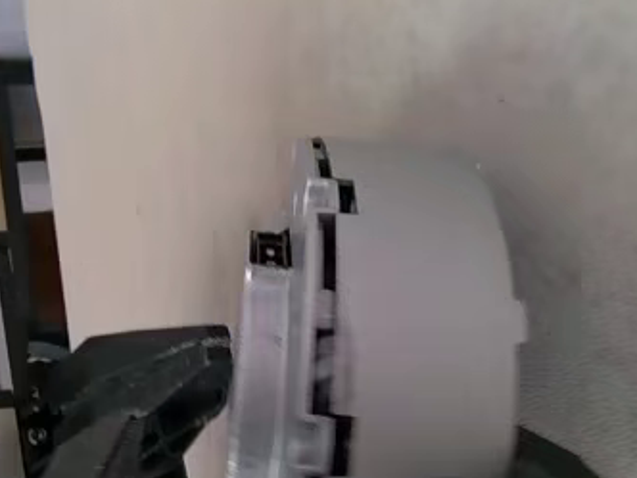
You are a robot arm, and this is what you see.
Tell me the distance from the viewpoint to the spot at (267, 240). Use m.
=> 0.109 metres
Next: the spot at (334, 27) or the spot at (396, 404), which is closer to the camera?
=> the spot at (396, 404)
Find out if the spot at (426, 365) is farther than 0.06 metres from the camera
Write 1 for yes and 0 for no.
=> 1
distance from camera to the spot at (501, 440)? Use m.
=> 0.089 metres
How far do you reckon the spot at (267, 240) is from the grey drum-shaped motor housing at (405, 400)? Use m.
=> 0.033 metres
Which is closest to the camera between the spot at (6, 273) and the spot at (465, 311)?
=> the spot at (465, 311)
Camera distance of the grey drum-shaped motor housing at (405, 400)? Use m.
=> 0.087 metres
